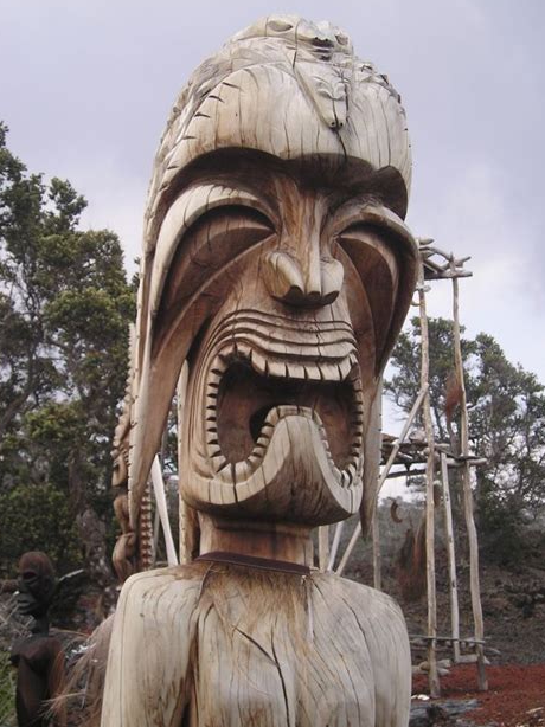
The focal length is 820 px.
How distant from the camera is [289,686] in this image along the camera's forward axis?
6.34ft

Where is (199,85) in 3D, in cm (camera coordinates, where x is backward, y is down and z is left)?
(-241, -81, 21)

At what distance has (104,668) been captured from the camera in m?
2.50

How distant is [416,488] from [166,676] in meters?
22.8

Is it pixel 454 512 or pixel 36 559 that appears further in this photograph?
pixel 454 512

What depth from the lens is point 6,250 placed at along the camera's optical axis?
16497 mm

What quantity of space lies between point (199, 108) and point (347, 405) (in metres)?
0.92

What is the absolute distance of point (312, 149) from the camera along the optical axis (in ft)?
7.06

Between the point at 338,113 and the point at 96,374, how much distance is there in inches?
479

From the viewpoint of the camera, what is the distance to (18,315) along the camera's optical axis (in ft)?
53.8

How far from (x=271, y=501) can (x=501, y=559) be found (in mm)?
20320

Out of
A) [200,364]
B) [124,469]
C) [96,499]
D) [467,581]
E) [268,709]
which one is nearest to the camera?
[268,709]

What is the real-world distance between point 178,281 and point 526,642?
16.9 m

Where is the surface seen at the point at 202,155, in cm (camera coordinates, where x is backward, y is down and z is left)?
(-221, -56, 19)

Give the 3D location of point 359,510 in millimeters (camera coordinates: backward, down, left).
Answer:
(-2450, 439, -259)

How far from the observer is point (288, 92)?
7.22 feet

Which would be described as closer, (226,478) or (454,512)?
(226,478)

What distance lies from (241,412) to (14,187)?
15170 millimetres

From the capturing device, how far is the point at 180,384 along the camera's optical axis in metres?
2.45

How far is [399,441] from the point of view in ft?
34.4

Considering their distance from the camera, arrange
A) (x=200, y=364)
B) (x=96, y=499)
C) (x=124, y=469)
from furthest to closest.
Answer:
(x=96, y=499)
(x=124, y=469)
(x=200, y=364)

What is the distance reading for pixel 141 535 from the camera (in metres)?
2.63

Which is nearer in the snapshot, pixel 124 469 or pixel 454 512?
pixel 124 469
